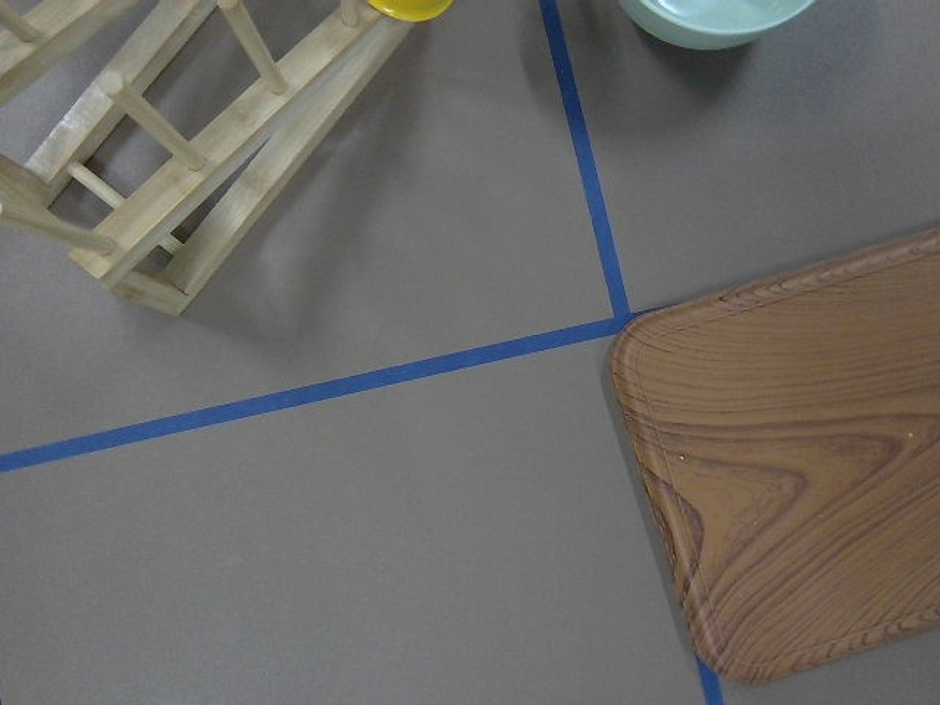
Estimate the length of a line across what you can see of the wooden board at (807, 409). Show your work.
True size ≈ 21.4 cm
Endpoints: (769, 280), (876, 644)
Size in pixels = √((876 - 769)² + (644 - 280)²) = 379 px
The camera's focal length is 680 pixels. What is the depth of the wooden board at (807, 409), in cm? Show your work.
Depth = focal length × true size / size in pixels = 680 × 21.4 / 379 = 38.4 cm
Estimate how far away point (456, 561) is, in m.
0.40
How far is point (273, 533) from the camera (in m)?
0.40
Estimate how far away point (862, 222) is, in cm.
40.8
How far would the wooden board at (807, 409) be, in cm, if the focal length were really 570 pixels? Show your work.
Depth = focal length × true size / size in pixels = 570 × 21.4 / 379 = 32.2 cm
